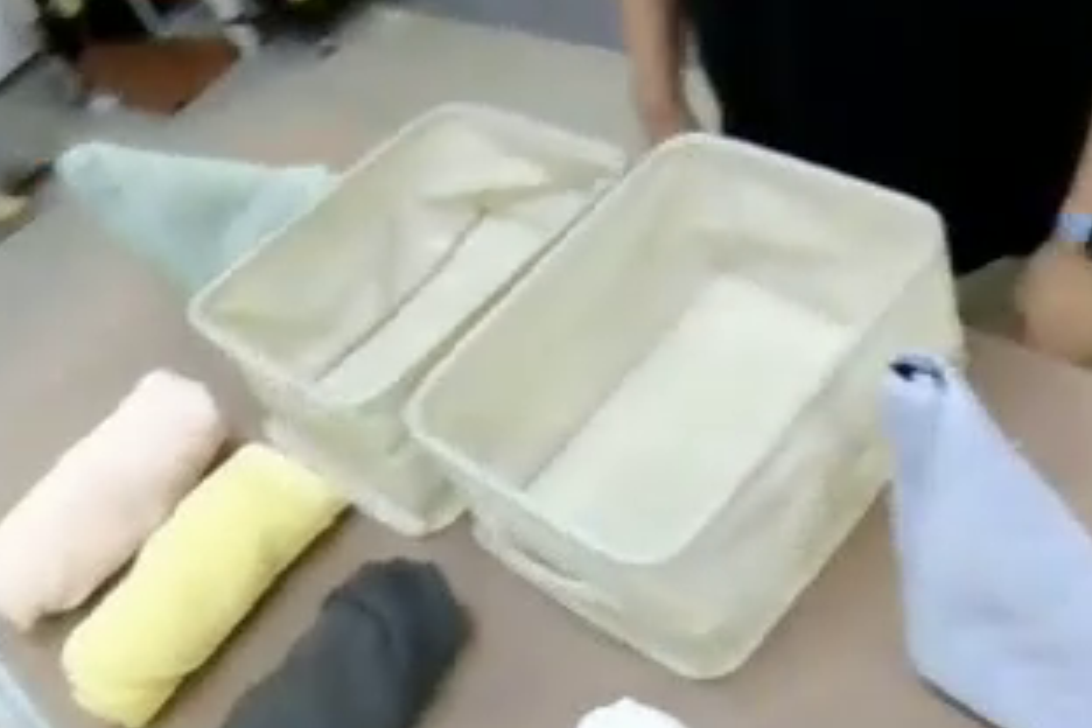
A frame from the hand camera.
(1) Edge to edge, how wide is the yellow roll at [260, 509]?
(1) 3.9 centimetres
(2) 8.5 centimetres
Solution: (2)
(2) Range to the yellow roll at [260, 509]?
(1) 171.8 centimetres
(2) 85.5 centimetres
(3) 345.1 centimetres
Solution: (2)
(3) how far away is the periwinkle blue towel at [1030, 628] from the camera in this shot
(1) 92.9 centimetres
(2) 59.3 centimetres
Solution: (2)
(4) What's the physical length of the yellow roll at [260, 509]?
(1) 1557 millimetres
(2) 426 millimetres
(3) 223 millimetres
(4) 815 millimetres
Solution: (3)
